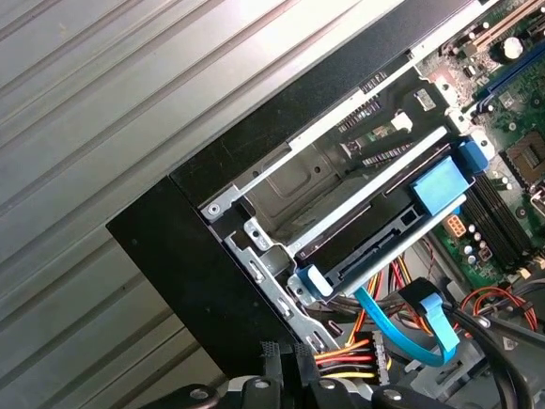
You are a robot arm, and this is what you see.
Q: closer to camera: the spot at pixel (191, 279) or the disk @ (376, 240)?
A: the spot at pixel (191, 279)
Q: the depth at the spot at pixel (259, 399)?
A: 9.8 centimetres
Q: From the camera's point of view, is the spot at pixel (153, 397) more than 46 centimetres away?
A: no
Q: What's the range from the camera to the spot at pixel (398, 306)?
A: 28.7 centimetres
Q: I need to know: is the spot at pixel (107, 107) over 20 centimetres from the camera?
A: yes
